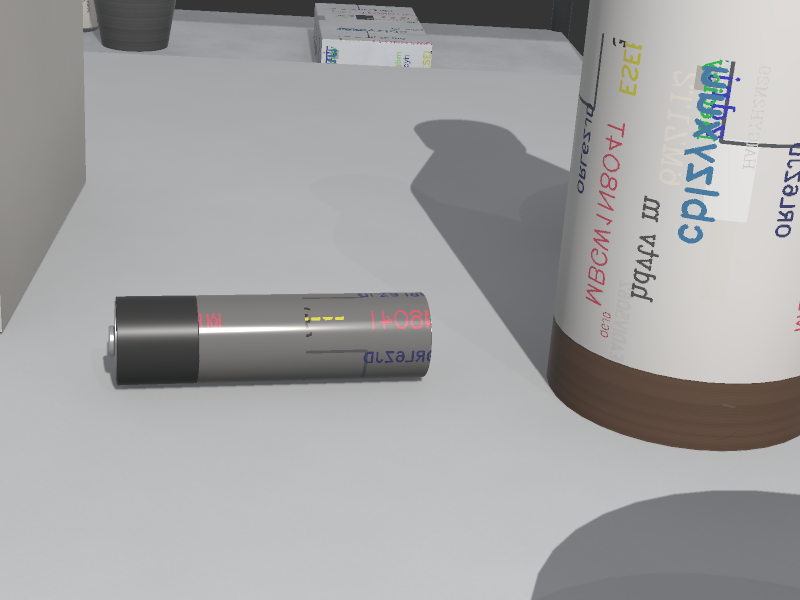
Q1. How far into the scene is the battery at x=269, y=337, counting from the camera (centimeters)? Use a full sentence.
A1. The estimated depth of the battery at x=269, y=337 from the camera is 28.2 centimetres.

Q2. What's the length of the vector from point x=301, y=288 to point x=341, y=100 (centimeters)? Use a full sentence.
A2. The straight-line distance between point x=301, y=288 and point x=341, y=100 is 19.6 centimetres.

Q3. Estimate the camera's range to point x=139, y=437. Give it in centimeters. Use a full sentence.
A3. The depth of point x=139, y=437 is 26.6 centimetres.

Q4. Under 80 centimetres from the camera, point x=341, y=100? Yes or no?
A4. Yes.

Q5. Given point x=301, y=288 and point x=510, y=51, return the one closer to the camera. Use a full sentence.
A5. From the camera's viewpoint, the closer of point x=301, y=288 and point x=510, y=51 is point x=301, y=288.

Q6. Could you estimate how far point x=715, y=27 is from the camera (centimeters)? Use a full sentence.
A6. The range from the camera to point x=715, y=27 is 24.7 centimetres.

